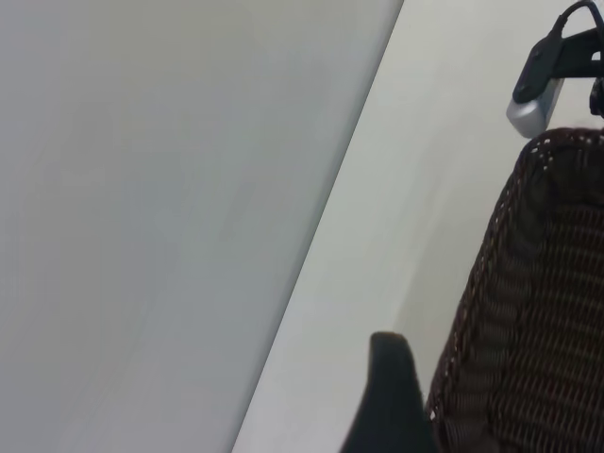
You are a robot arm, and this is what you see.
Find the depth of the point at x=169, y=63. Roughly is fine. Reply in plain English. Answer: The camera is 566 mm from the point at x=169, y=63.
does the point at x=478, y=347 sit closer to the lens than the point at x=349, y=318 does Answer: Yes
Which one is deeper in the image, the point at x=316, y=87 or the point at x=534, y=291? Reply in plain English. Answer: The point at x=316, y=87 is more distant.
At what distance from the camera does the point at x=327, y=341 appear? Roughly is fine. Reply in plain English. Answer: 697 mm from the camera.
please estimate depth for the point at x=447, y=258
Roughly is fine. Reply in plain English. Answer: I'd say 656 mm.
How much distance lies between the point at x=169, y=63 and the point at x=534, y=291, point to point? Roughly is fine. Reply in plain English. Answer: Close to 409 mm.
